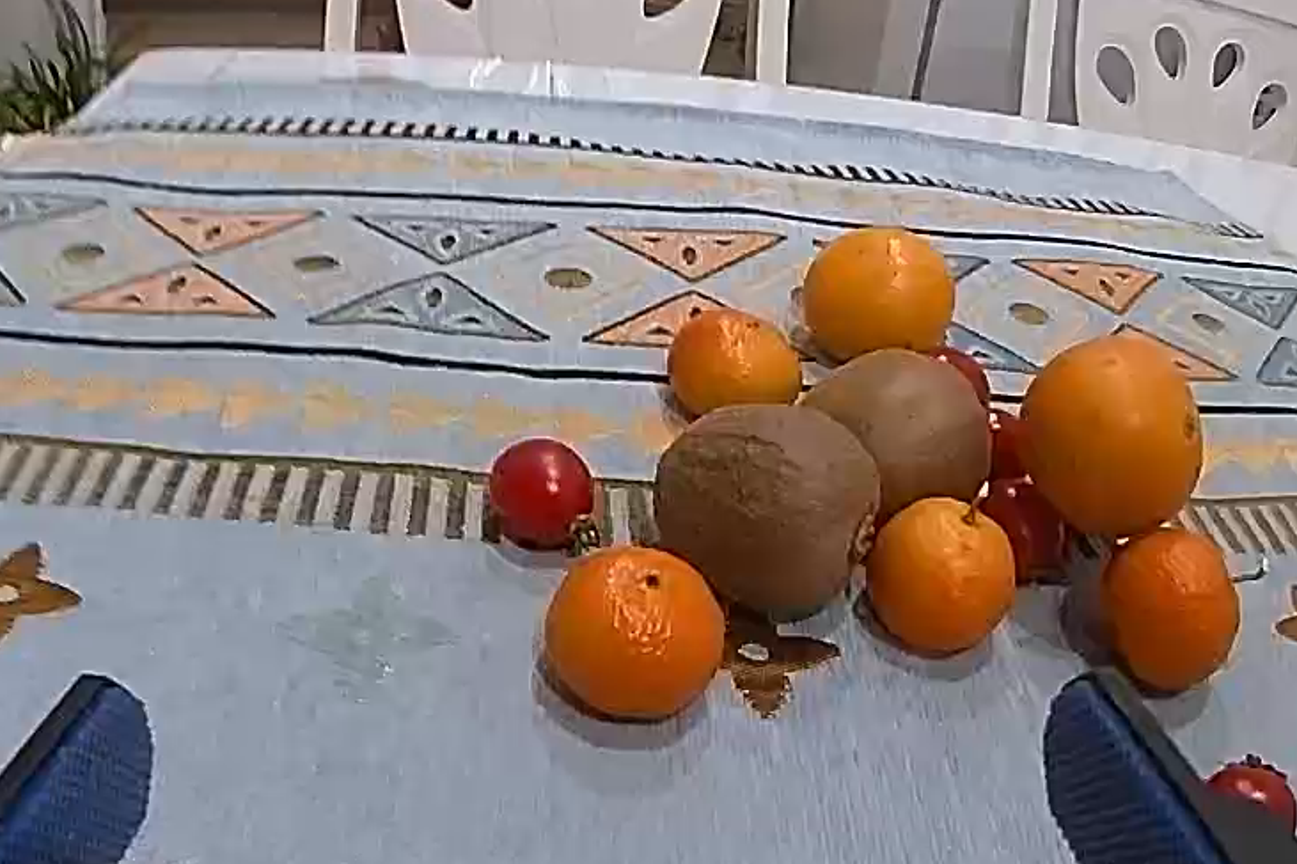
the red tomato located at x=545, y=486 how wide
In millimetres, please.

Something like 30 millimeters.

How far from the large orange located at x=1106, y=416 is the red tomato located at x=545, y=486? In millimetres, please.

Estimated: 155 millimeters.

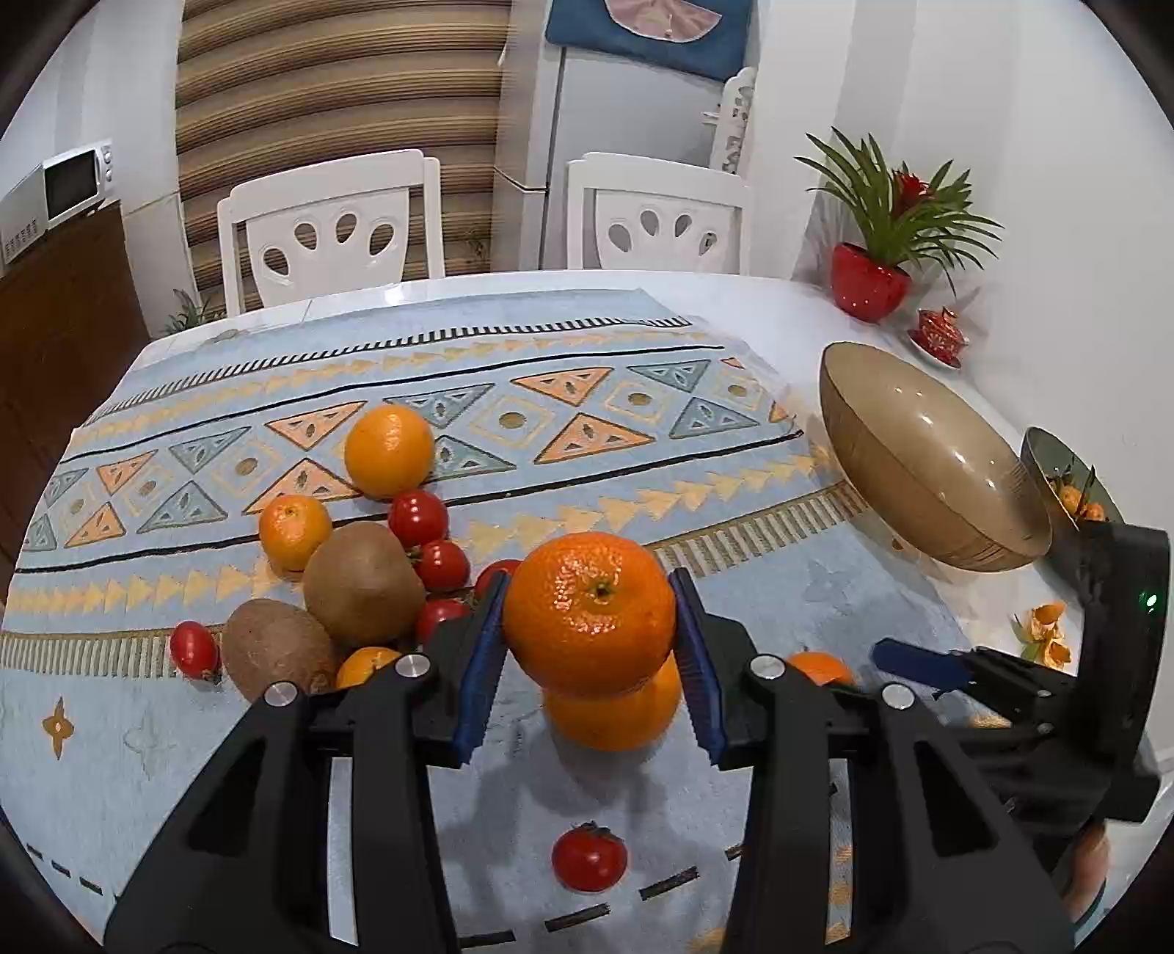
the large orange located at x=588, y=617 how wide
In millimetres, please.

Something like 40 millimeters.

How far from the large orange located at x=588, y=617 is the red tomato located at x=588, y=859? In millimetres, please.

Estimated: 111 millimeters.

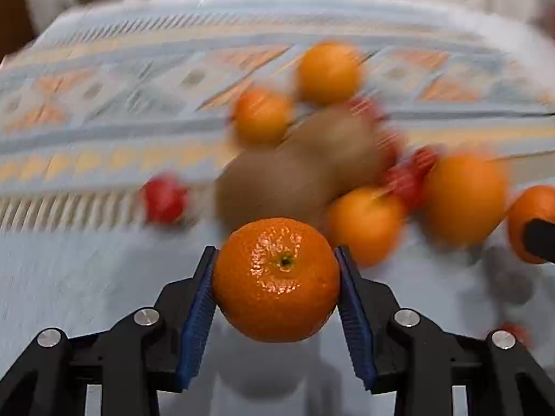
How far from the brown kiwi located at x=267, y=183 is the large orange located at x=275, y=284? In millimetres, please.

Estimated: 70 millimeters.

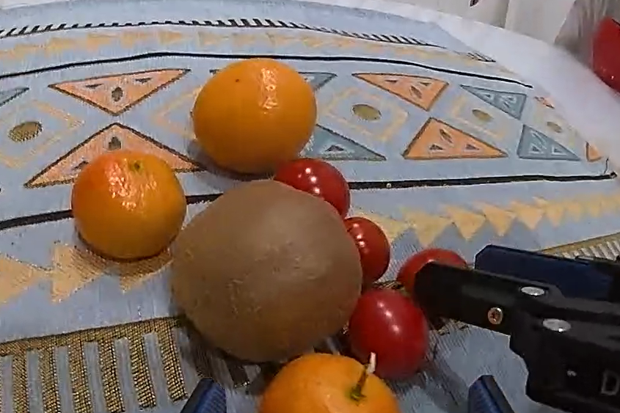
How far from the brown kiwi located at x=268, y=280 is the large orange located at x=255, y=108? In millimetres, please.

Estimated: 95 millimeters.

